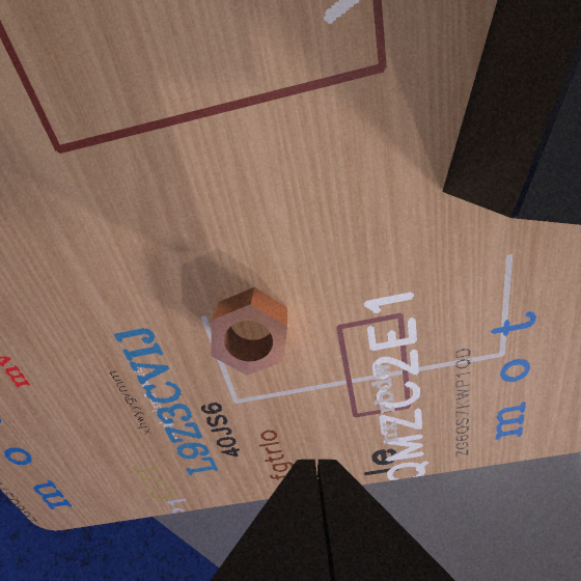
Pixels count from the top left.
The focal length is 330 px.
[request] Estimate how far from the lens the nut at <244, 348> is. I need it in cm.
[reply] 12.5 centimetres
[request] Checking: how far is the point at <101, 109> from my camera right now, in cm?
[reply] 9.5 centimetres
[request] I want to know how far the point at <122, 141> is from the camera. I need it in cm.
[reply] 9.9 centimetres
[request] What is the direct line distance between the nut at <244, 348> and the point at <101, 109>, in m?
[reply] 0.088 metres
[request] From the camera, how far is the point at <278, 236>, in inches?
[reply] 4.4 inches
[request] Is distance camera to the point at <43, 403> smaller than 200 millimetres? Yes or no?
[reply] yes
